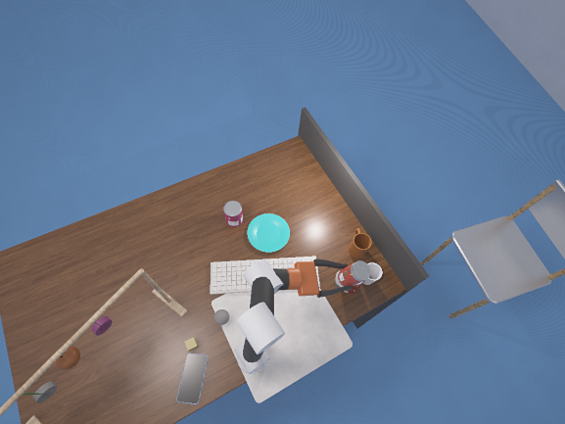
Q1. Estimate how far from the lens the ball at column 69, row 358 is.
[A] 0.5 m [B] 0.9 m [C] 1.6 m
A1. B

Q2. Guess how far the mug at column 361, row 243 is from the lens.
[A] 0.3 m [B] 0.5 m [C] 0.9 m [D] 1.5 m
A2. D

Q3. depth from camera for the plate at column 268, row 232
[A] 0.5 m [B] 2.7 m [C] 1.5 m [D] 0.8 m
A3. C

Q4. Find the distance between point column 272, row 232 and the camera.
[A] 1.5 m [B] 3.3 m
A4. A

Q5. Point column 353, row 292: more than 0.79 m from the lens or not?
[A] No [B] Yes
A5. B

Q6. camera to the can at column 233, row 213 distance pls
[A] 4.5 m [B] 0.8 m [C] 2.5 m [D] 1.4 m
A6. D

